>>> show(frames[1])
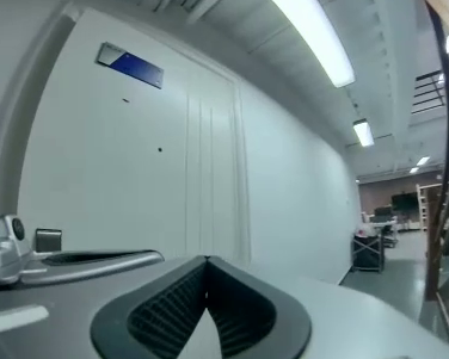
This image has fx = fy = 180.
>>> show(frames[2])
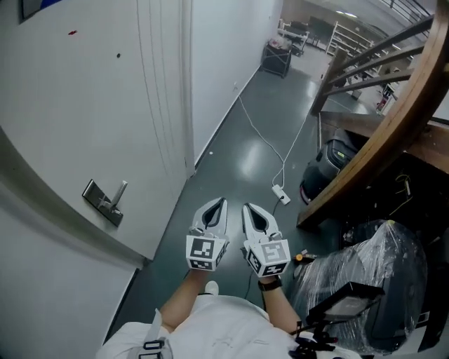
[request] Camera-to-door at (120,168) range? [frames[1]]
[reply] 53.4 cm.
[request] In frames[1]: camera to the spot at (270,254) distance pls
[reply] 107.9 cm.
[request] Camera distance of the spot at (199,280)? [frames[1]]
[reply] 9.7 cm.
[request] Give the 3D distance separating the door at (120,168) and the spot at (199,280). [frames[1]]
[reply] 55.3 cm.
